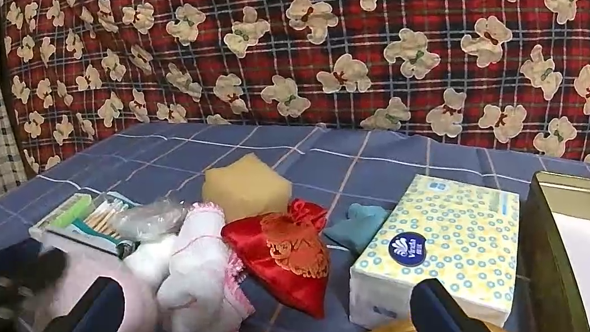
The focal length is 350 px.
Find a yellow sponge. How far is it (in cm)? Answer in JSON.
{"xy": [246, 187], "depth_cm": 29.2}
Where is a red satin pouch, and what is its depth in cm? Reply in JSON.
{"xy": [291, 261], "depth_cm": 21.7}
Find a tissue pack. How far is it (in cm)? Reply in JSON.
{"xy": [443, 244], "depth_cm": 17.9}
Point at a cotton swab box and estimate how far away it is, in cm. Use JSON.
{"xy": [82, 224], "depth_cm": 25.4}
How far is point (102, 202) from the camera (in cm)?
28.4
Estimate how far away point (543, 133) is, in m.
0.39
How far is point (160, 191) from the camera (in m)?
0.39
